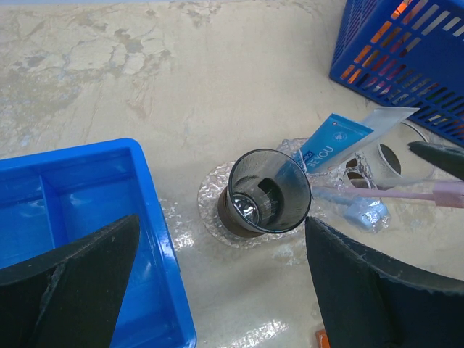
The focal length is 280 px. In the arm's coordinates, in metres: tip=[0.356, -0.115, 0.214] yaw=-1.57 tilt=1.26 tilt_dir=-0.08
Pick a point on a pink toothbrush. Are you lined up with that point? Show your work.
Pink toothbrush: at (446, 193)
Where the gripper would land if lowered straight down: (184, 264)
Gap right in the image ≈ 0.218 m
Gap up in the image ≈ 0.050 m
Image right, in the arm's axes = (cos(yaw), sin(yaw)) = (cos(-1.57), sin(-1.57)) = (0.001, -1.000)
Image up, in the arm's axes = (-sin(yaw), cos(yaw)) = (1.000, 0.001)
Move = gap right · image right + gap up · image up = 0.218 · (0.001, -1.000) + 0.050 · (1.000, 0.001) = (0.050, -0.218) m
Target = tip + move = (0.356, -0.115) + (0.050, -0.218) = (0.406, -0.333) m
Distance to move = √(0.050² + (-0.218)²) = 0.224 m
Lined up (within 0.02 m)? 0.224 ≥ 0.02, so no
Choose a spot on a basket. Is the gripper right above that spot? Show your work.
Basket: at (399, 54)
Where the gripper would land if lowered straight down: (184, 264)
Gap right in the image ≈ 0.280 m
Gap up in the image ≈ 0.291 m
Image right, in the arm's axes = (cos(yaw), sin(yaw)) = (cos(-1.57), sin(-1.57)) = (0.001, -1.000)
Image up, in the arm's axes = (-sin(yaw), cos(yaw)) = (1.000, 0.001)
Move = gap right · image right + gap up · image up = 0.280 · (0.001, -1.000) + 0.291 · (1.000, 0.001) = (0.291, -0.280) m
Target = tip + move = (0.356, -0.115) + (0.291, -0.280) = (0.647, -0.395) m
Distance to move = √(0.291² + (-0.280)²) = 0.404 m
Lined up (within 0.02 m)? 0.404 ≥ 0.02, so no
